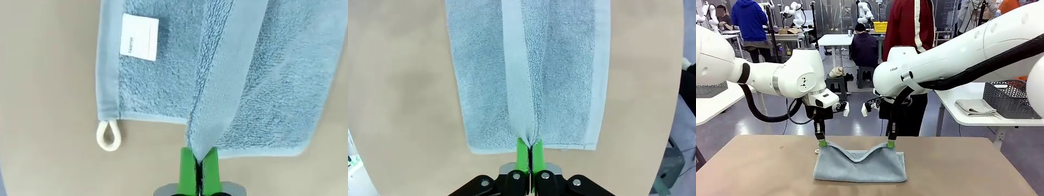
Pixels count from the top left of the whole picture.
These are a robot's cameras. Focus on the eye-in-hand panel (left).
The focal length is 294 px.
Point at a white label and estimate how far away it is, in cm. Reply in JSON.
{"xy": [141, 37], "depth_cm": 22.1}
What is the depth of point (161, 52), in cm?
22.5
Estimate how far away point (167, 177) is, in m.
0.267
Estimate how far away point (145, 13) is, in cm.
21.6
